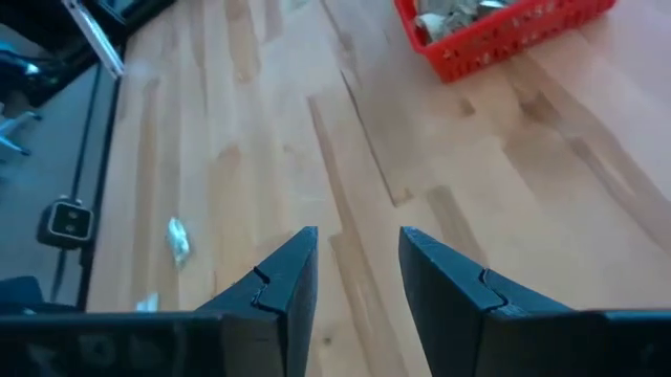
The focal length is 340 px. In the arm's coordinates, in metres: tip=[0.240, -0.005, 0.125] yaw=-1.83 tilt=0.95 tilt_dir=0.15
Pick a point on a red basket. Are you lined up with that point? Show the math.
Red basket: at (516, 27)
Where the gripper would land if lowered vertically: (454, 304)
Gap right in the picture ≈ 0.077 m
Gap up in the picture ≈ 0.175 m
Picture right, in the arm's axes = (cos(yaw), sin(yaw)) = (cos(-1.83), sin(-1.83)) = (-0.256, -0.967)
Picture up, in the arm's axes = (-sin(yaw), cos(yaw)) = (0.967, -0.256)
Move = gap right * picture right + gap up * picture up = 0.077 * (-0.256, -0.967) + 0.175 * (0.967, -0.256) = (0.150, -0.119) m
Target = tip + move = (0.240, -0.005) + (0.150, -0.119) = (0.390, -0.124) m
Distance to move = sqrt(0.150^2 + (-0.119)^2) = 0.191 m
Lined up (within 0.02 m)? 0.191 >= 0.02, so no
